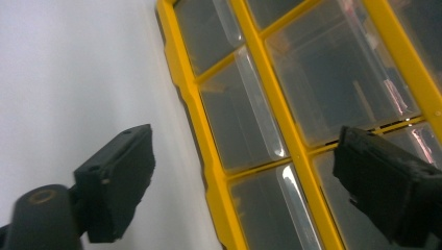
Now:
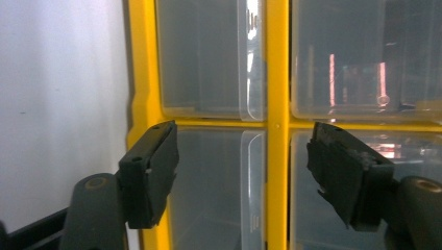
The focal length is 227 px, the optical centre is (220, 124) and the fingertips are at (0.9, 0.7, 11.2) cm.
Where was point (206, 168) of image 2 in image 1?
[263, 204]
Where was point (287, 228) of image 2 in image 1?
[340, 242]
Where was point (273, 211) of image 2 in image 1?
[321, 223]
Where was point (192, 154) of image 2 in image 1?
[251, 197]
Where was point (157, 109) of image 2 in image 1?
[221, 171]
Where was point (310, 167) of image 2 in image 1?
[336, 173]
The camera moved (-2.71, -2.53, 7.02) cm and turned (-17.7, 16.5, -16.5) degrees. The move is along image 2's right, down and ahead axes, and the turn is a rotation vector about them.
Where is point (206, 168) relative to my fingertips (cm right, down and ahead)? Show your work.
Match in image 1: (263, 204)
Lens distortion: small
With the camera's turn undone = (263, 204) rotated by (17.7, -16.5, 16.5) degrees = (184, 130)
Disparity in y = 130 - 168 = -38 px
Pixels from centre = 130 - 124 = 6 px
Depth = (focal length * move down - pixels from centre * move ahead) / disparity = (227 * (-2.53) - 6 * 7.02) / (-38) = (-574.31 - 42.12) / (-38) = -616.43 / (-38) = 16.2 cm
Right of the camera = (x - centre x) * depth / focal length = (206 - 220) * 16.2 / 227 = -1.0 cm
Down from the camera = (y - centre y) * depth / focal length = (168 - 124) * 16.2 / 227 = 3.1 cm
Offset = (right, down, depth) - fingertips = (-1.0, 3.1, 16.2) - (0.9, 0.7, 11.2) = (-1.9, 2.4, 5.0) cm
Between the fingers? no
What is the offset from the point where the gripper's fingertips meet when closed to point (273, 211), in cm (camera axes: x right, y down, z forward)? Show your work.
Match in image 1: (321, 223)
Lens distortion: small
With the camera's turn undone = (321, 223) rotated by (17.7, -16.5, 16.5) degrees = (227, 156)
Disparity in y = 156 - 211 = -55 px
Pixels from centre = 156 - 124 = 32 px
Depth = (focal length * move down - pixels from centre * move ahead) / disparity = (227 * (-2.53) - 32 * 7.02) / (-55) = (-574.31 - 224.64) / (-55) = -798.95 / (-55) = 14.5 cm
Right of the camera = (x - centre x) * depth / focal length = (273 - 220) * 14.5 / 227 = 3.4 cm
Down from the camera = (y - centre y) * depth / focal length = (211 - 124) * 14.5 / 227 = 5.6 cm
Offset = (right, down, depth) - fingertips = (3.4, 5.6, 14.5) - (0.9, 0.7, 11.2) = (2.5, 4.9, 3.3) cm
Between the fingers? no
